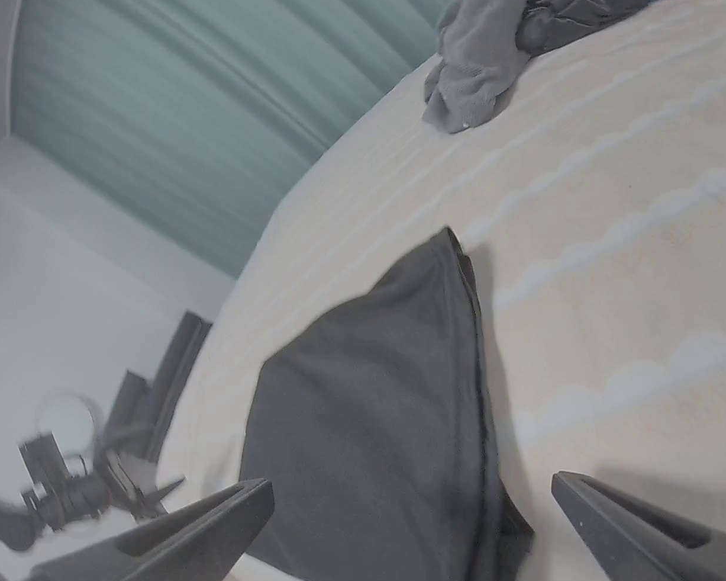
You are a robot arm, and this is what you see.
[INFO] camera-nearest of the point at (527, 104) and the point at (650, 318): the point at (650, 318)
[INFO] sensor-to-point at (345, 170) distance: 736 millimeters
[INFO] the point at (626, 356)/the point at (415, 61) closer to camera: the point at (626, 356)
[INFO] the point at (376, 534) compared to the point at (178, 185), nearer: the point at (376, 534)
